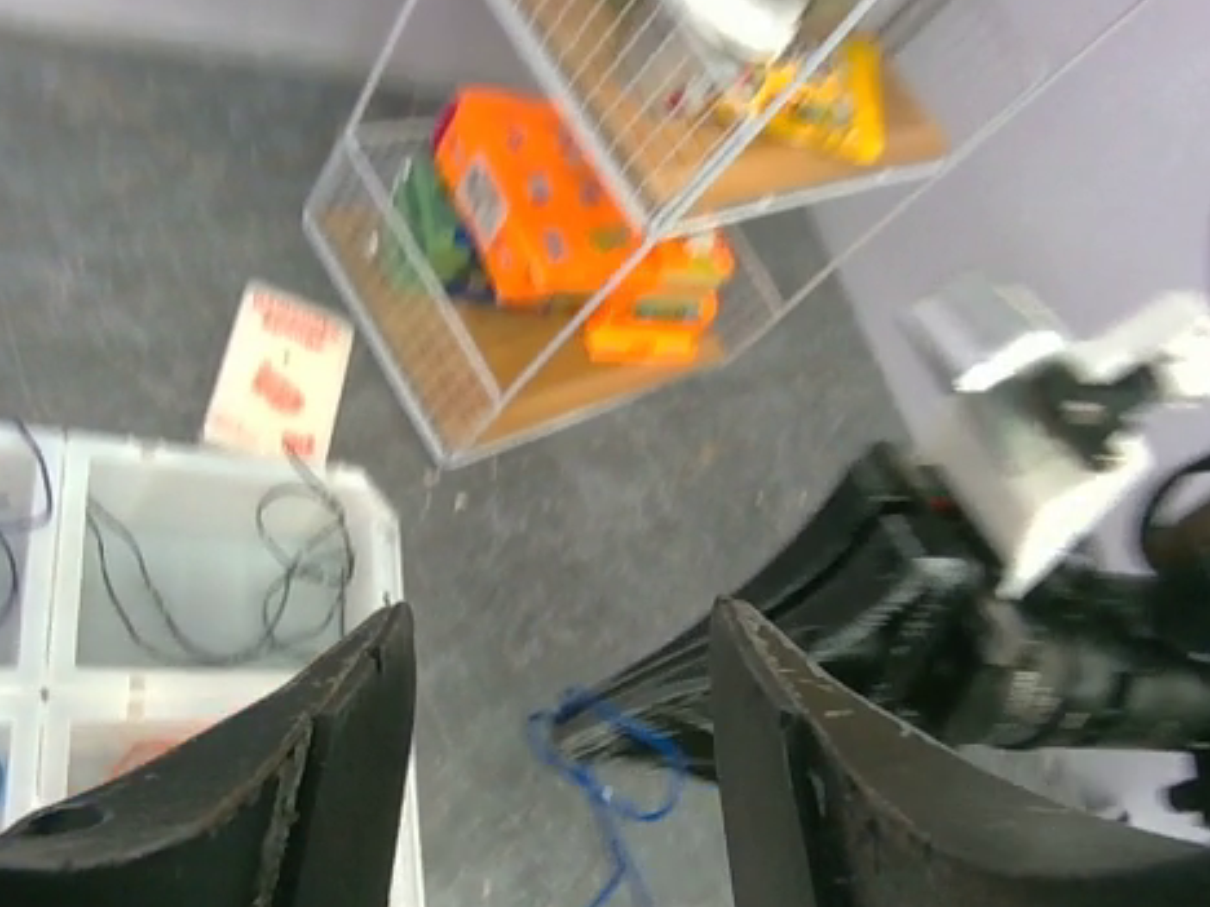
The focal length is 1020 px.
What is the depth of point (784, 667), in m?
0.12
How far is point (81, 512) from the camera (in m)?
0.45
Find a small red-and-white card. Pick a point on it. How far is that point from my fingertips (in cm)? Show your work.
Where the fingertips would meet: at (558, 631), depth ≈ 14.9 cm
Small red-and-white card: at (280, 373), depth ≈ 58.6 cm
Ahead = object depth - fingertip depth = 58.6 - 14.9 = 43.7 cm
Right of the fingertips ≈ -16.8 cm
Down from the fingertips ≈ -9.2 cm
Total distance = √(ahead² + right² + down²) = √(43.7² + (-16.8)² + (-9.2)²) = 47.7 cm
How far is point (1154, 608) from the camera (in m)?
0.29
